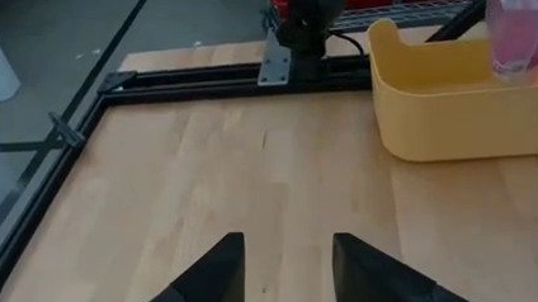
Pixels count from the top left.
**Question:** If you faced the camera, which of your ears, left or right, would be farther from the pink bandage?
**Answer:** right

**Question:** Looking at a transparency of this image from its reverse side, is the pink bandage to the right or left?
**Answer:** left

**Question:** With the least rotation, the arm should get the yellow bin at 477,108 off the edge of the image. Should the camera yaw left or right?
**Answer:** left

